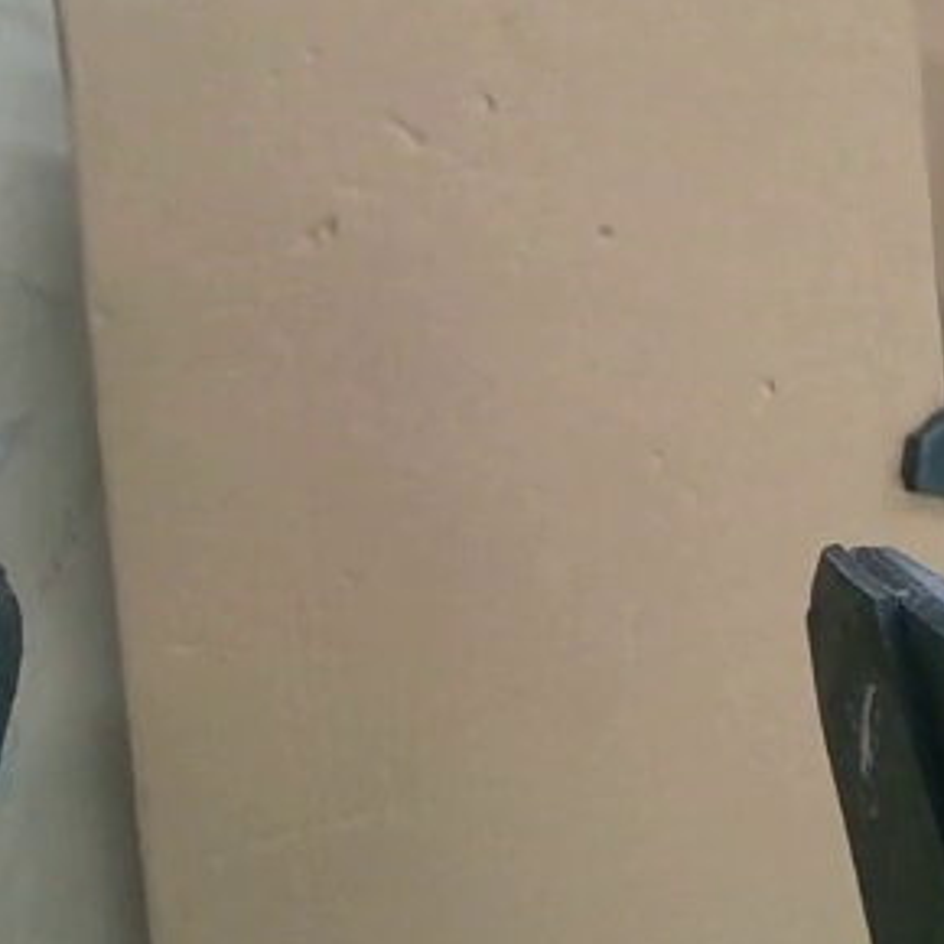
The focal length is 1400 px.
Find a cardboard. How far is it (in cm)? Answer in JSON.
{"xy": [502, 167], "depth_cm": 27.7}
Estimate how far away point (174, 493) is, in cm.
25.8
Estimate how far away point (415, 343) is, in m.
0.271
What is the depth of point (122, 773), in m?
0.338
